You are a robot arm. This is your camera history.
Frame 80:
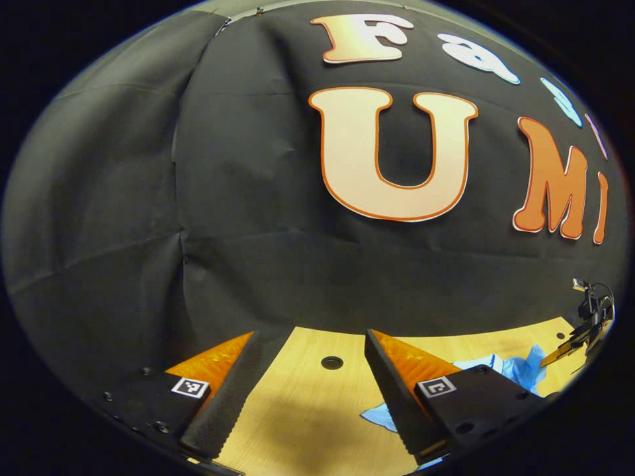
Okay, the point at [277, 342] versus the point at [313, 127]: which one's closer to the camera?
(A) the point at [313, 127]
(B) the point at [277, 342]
(A)

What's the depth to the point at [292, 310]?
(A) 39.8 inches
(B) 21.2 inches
(B)

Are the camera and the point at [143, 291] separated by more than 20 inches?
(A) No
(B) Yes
(A)

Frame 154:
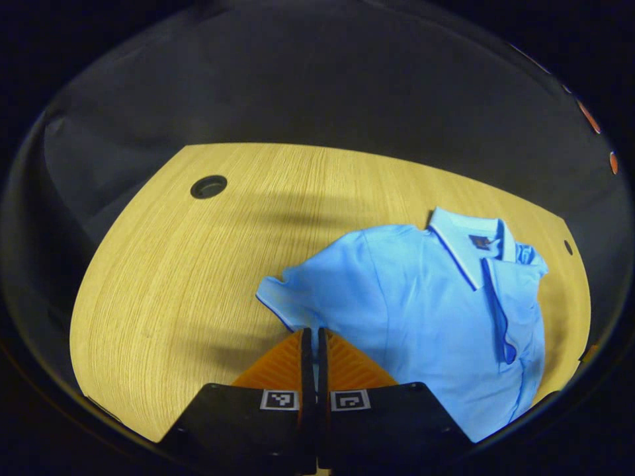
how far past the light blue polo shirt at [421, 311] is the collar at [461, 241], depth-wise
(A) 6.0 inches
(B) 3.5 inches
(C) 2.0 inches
(C)

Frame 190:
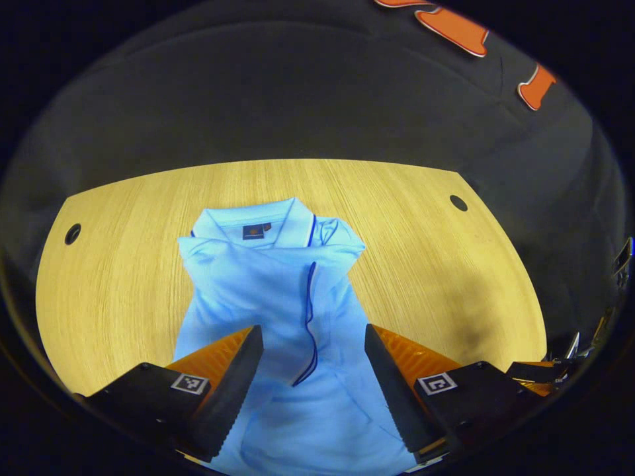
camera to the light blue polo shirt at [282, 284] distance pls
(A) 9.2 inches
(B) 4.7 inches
(A)

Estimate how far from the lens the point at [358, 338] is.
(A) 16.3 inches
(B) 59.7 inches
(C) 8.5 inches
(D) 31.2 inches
(C)

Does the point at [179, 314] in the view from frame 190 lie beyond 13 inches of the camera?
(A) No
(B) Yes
(A)

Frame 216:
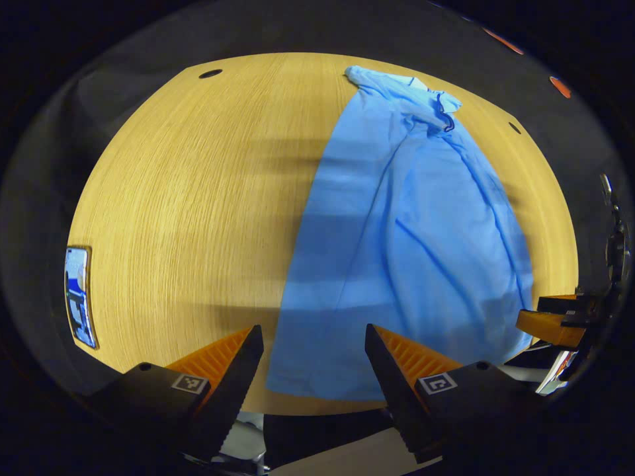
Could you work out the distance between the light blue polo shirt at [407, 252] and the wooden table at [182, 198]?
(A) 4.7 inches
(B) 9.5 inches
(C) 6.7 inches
(B)

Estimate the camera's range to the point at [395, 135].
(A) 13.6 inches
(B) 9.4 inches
(B)

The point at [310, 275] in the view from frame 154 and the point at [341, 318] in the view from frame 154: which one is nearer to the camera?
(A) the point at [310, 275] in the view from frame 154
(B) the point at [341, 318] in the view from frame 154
(B)

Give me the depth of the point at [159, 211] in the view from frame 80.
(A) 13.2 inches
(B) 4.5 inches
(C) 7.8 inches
(A)

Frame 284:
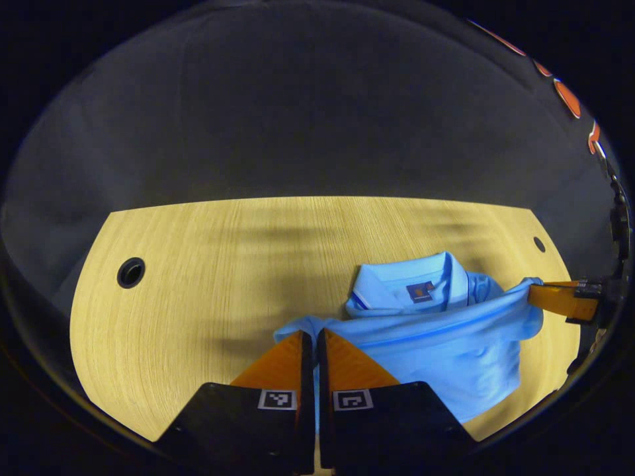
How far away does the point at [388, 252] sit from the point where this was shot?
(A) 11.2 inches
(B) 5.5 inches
(A)

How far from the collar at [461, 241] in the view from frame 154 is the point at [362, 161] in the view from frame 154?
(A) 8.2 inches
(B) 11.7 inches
(A)

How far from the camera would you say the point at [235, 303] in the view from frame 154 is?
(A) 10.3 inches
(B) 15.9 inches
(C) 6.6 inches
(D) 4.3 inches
(C)

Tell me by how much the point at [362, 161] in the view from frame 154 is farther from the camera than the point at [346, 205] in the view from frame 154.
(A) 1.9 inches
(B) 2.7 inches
(B)

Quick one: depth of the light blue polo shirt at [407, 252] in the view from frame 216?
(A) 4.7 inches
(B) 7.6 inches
(B)

